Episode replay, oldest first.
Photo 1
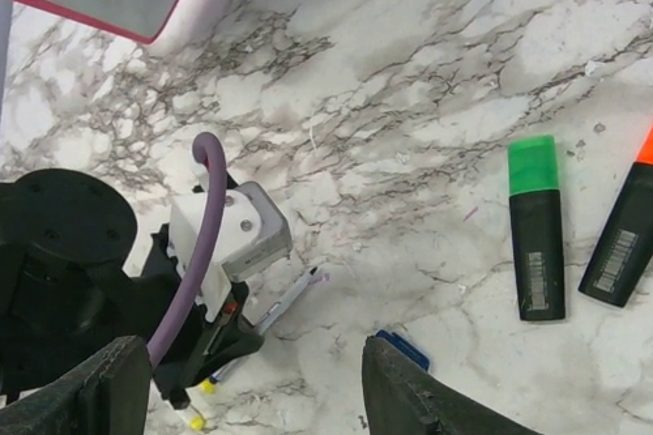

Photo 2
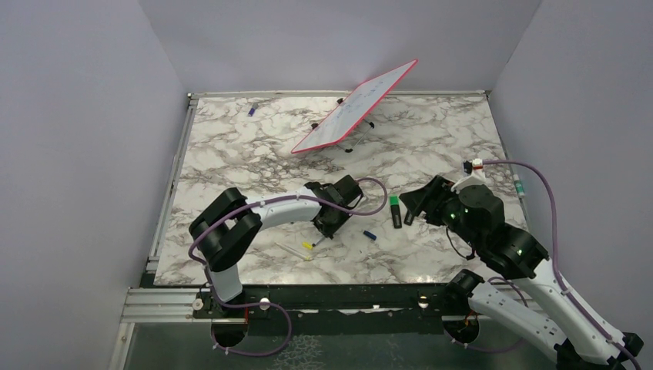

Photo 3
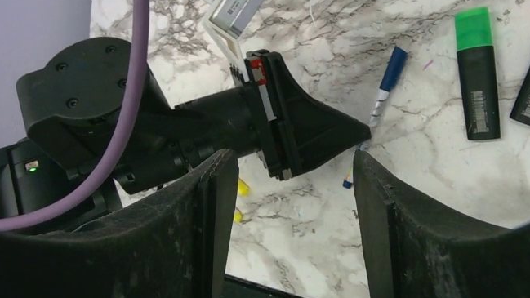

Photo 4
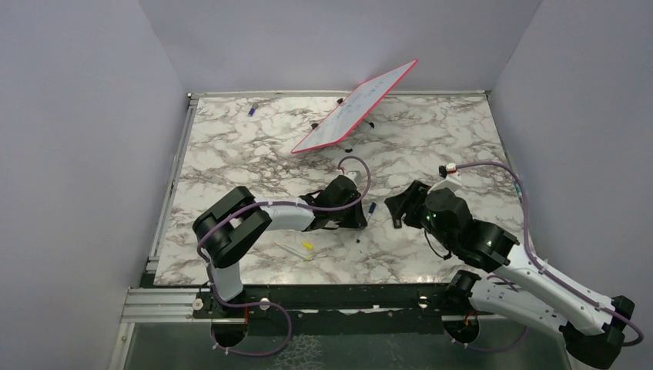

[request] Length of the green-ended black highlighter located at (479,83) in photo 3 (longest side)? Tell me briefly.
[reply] Roughly 105 millimetres.
